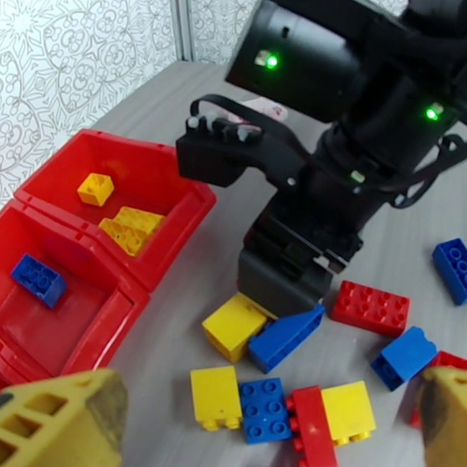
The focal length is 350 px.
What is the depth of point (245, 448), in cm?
21.8
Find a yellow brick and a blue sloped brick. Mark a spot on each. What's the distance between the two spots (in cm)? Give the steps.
Yellow brick: pixel (235, 325), depth ≈ 25.6 cm
Blue sloped brick: pixel (285, 334), depth ≈ 24.9 cm
Difference in the image plane ≈ 3.8 cm
Depth difference = 25.6 - 24.9 = 0.7 cm
Straight-line distance = √(difference in the image plane² + depth difference²) = √(3.8² + 0.7²) = 3.9 cm
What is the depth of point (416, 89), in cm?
14.6
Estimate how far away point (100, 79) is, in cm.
50.9
